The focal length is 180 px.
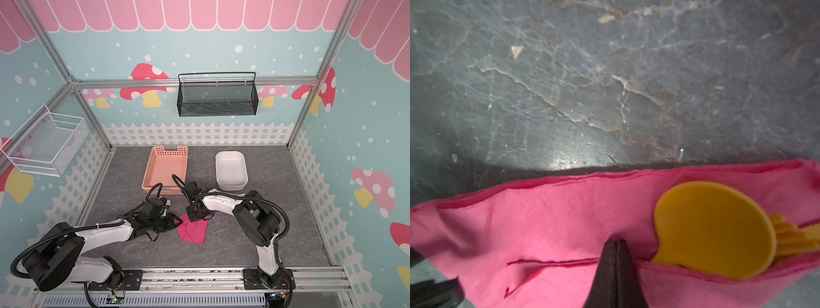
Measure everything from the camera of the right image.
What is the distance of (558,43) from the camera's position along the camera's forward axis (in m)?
0.08

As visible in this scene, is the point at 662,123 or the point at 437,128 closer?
the point at 662,123

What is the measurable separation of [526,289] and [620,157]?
0.10 meters

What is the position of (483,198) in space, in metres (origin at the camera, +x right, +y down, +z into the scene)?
(-0.068, 0.021, 0.095)

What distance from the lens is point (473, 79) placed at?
0.289ft

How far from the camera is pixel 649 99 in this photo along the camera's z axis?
76mm

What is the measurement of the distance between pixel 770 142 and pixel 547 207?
103 mm

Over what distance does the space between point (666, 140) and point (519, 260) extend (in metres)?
0.10

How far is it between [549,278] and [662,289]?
6.2 centimetres

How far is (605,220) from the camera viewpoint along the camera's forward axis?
0.299ft

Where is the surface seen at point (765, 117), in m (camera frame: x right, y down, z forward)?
(0.059, -0.013, 0.070)

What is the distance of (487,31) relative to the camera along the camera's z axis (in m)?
0.08

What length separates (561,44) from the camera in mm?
77

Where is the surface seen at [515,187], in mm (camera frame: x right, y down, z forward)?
(-50, 16, 92)

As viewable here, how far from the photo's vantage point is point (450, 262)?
0.353 ft

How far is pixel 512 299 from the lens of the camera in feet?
0.37

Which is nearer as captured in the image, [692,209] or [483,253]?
[692,209]

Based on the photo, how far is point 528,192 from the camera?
91 millimetres

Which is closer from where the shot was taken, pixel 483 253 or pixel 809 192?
pixel 809 192

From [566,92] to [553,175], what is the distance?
40 mm

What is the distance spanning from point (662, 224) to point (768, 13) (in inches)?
3.31
